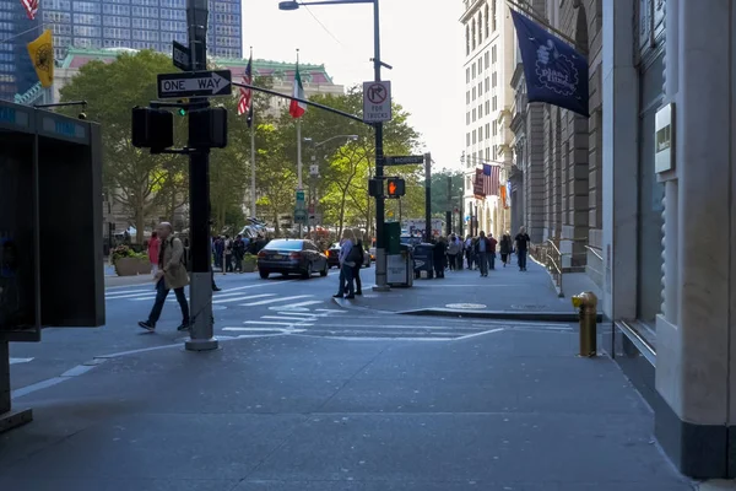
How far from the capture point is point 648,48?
884 cm

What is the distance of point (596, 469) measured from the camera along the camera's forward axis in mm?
5832

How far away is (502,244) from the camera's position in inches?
1657

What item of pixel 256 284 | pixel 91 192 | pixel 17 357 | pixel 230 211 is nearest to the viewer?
pixel 91 192

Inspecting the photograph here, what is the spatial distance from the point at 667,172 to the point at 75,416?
535cm

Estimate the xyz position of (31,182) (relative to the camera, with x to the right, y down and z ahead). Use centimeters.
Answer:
(-304, -57, 781)

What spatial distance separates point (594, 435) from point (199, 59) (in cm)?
772

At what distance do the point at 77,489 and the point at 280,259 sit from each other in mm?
25484

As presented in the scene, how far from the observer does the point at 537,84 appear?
55.6ft

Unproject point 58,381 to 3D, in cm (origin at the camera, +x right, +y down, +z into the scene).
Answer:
(-349, 153, 973)

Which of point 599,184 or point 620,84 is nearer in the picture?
point 620,84

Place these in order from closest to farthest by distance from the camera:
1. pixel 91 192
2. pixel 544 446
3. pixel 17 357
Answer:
pixel 544 446, pixel 91 192, pixel 17 357

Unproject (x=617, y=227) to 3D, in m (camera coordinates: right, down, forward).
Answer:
(2.79, -0.20, 9.66)

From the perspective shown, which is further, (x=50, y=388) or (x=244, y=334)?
(x=244, y=334)

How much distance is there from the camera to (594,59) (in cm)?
1908

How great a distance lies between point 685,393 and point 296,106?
1497 inches

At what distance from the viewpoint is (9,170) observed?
771 cm

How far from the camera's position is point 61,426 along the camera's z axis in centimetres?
727

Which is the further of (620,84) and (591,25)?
(591,25)

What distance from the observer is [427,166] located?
117 feet

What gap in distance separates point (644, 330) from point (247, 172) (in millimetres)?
52039

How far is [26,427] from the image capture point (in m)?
7.21

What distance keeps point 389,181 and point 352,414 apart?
15815mm
